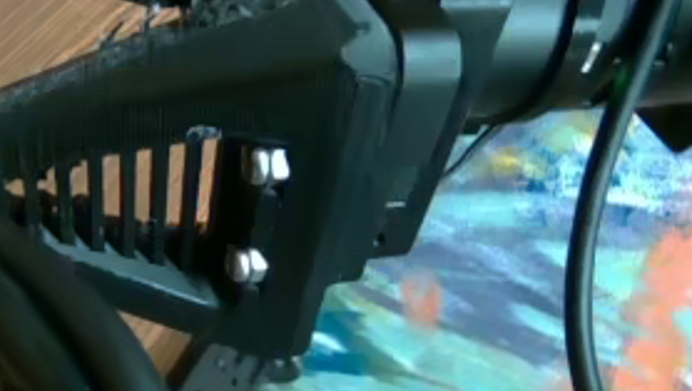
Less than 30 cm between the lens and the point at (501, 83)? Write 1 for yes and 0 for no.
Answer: 1
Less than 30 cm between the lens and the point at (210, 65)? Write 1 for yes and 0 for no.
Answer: 1
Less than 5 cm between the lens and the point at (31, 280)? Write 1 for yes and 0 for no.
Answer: 0
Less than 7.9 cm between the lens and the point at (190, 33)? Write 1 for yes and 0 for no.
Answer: 0
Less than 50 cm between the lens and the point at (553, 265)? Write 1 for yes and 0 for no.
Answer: 0
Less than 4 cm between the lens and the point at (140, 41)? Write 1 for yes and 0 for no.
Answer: 0
